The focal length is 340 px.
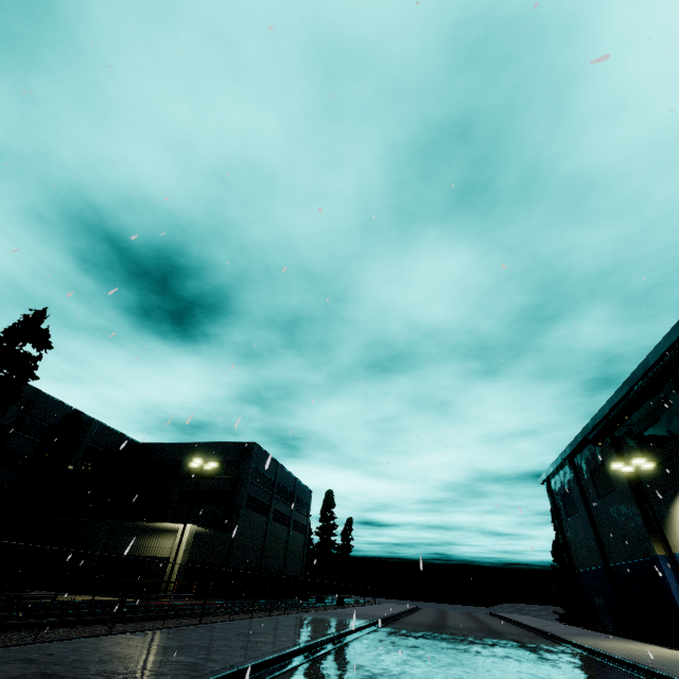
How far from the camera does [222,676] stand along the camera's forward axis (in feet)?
22.9

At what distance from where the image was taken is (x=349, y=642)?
1479 cm

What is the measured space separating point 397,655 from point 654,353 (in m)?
23.7

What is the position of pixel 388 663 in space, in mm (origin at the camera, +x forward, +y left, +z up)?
(11055, -1606, -10554)

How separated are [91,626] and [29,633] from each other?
295 centimetres

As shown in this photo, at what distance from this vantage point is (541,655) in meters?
15.5

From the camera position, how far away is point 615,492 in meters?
30.2

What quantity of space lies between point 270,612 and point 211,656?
15329mm

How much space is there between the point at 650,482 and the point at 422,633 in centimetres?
2025

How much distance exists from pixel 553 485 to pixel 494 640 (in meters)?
31.5

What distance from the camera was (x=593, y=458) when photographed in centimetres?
3366

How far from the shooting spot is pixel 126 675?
6.51 metres

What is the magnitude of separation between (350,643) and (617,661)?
11.1 meters

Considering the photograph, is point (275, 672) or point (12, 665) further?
point (275, 672)

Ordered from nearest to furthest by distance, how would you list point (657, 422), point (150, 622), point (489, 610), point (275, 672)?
point (275, 672), point (150, 622), point (657, 422), point (489, 610)

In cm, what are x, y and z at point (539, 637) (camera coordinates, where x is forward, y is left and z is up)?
(2397, -1412, -2101)

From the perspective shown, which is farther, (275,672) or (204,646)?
(204,646)

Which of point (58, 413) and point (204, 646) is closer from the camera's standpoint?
point (204, 646)

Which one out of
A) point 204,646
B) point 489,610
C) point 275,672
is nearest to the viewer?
point 275,672

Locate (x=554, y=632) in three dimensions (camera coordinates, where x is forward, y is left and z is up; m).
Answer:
(24.61, -15.57, -21.26)

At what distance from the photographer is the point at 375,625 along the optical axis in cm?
2203

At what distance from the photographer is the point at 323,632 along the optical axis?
14766mm

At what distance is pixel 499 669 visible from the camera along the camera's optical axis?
11438 millimetres
